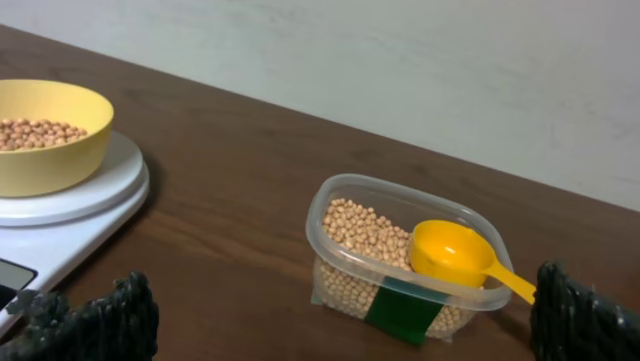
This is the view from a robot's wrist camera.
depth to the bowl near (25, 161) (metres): 0.252
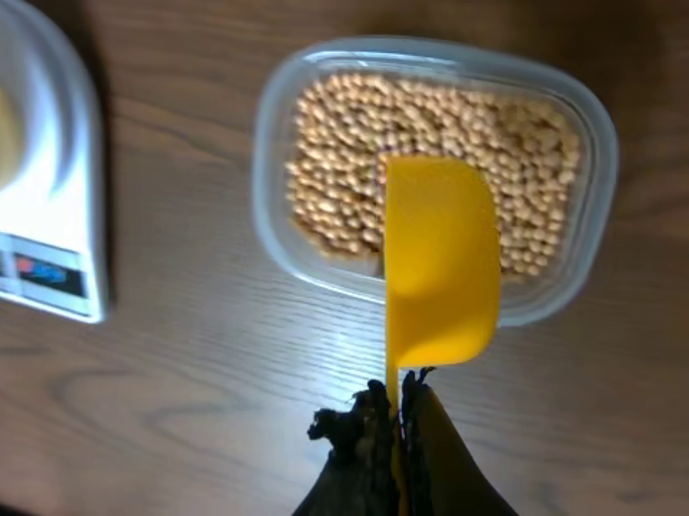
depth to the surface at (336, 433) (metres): 0.078
